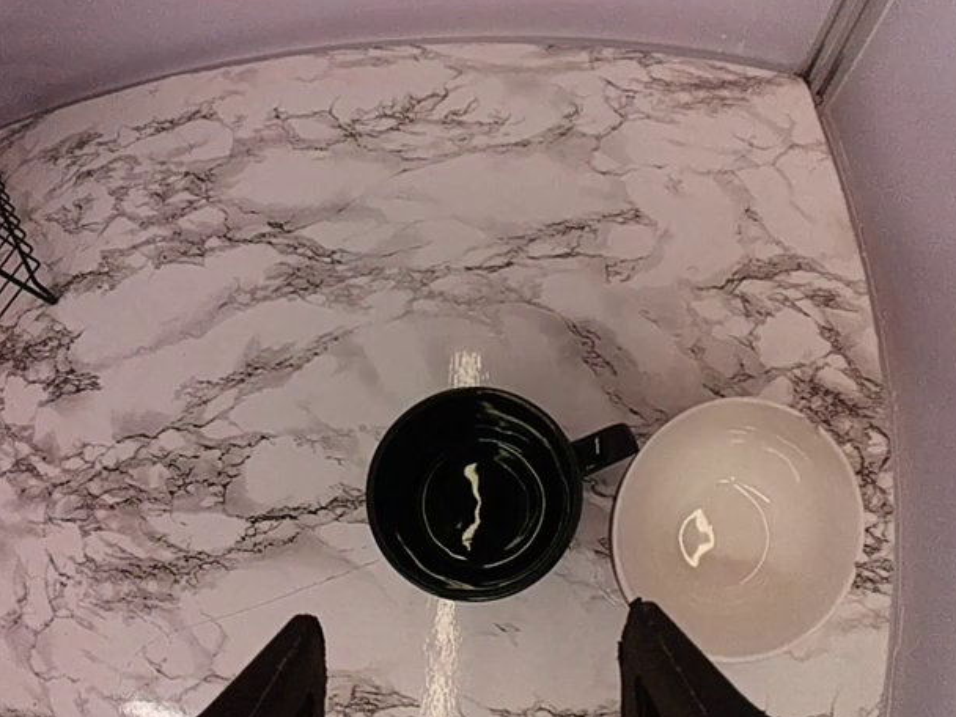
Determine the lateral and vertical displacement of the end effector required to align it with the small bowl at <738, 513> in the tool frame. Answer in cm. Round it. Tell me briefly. The gripper should go 14 cm right and 9 cm down.
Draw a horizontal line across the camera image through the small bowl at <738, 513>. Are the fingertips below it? Yes.
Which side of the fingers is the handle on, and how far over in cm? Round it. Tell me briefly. 6 cm right to line up with the handle.
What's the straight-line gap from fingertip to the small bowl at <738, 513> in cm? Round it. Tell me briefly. approx 21 cm
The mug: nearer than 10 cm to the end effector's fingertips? No
